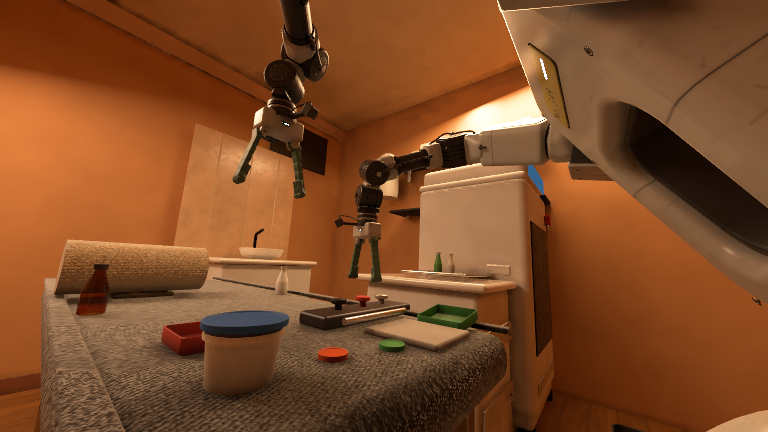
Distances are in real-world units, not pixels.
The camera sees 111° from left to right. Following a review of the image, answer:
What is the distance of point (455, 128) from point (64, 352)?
2993 mm

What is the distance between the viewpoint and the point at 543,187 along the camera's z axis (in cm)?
209.0

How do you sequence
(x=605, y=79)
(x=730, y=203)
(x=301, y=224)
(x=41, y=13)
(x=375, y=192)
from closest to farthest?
(x=605, y=79) → (x=730, y=203) → (x=375, y=192) → (x=41, y=13) → (x=301, y=224)

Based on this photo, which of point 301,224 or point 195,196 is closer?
point 195,196

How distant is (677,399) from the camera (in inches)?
64.01

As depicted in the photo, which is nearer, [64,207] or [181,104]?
[64,207]

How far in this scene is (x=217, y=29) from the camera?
231.7 cm

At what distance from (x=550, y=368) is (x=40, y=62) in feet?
13.102

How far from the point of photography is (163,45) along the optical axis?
2337mm

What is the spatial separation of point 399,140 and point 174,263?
8.998ft

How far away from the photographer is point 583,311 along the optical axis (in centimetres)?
196.7

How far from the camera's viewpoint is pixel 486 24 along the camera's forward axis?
214.6 centimetres

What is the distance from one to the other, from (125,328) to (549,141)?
1069 mm

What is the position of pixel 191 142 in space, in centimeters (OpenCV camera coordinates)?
(-177.9, -67.9, 248.5)

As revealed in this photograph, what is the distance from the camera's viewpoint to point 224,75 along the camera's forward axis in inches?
106.98

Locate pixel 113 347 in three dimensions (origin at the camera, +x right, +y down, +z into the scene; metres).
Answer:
(-0.477, 0.232, 0.474)

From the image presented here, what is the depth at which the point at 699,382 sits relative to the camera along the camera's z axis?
1585mm

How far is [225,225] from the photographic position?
2552mm

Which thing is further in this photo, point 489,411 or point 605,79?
point 489,411

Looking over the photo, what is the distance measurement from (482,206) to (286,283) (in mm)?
1244

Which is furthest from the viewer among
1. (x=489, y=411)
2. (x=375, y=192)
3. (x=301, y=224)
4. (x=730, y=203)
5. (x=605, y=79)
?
(x=301, y=224)

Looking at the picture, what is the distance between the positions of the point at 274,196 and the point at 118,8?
6.160 ft

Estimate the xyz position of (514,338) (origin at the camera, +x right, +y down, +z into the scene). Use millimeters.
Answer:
(725, 681, 1495)
